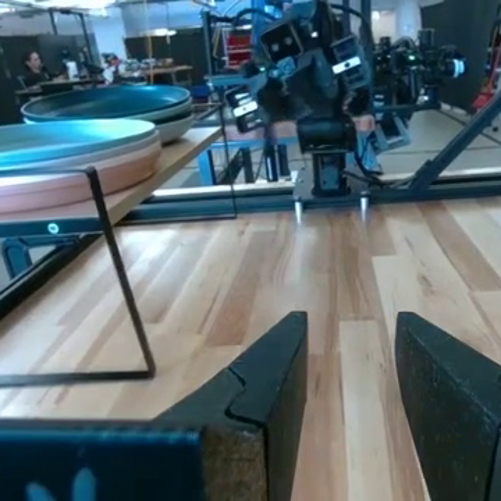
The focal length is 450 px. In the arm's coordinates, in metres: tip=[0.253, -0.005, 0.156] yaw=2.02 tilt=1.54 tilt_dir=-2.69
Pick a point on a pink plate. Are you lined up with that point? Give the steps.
Pink plate: at (50, 191)
Where the gripper would land if lowered straight down: below the picture
Gap right in the picture ≈ -0.191 m
Gap up in the picture ≈ 0.204 m
Picture right, in the arm's axes = (cos(yaw), sin(yaw)) = (cos(2.02), sin(2.02)) = (-0.434, 0.901)
Picture up, in the arm's axes = (-sin(yaw), cos(yaw)) = (-0.901, -0.434)
Move = gap right × picture right + gap up × picture up = -0.191 × (-0.434, 0.901) + 0.204 × (-0.901, -0.434) = (-0.101, -0.261) m
Target = tip + move = (0.253, -0.005) + (-0.101, -0.261) = (0.152, -0.266) m
Length of the move = √((-0.101)² + (-0.261)²) = 0.280 m
Lined up (within 0.02 m)? 0.280 ≥ 0.02, so no
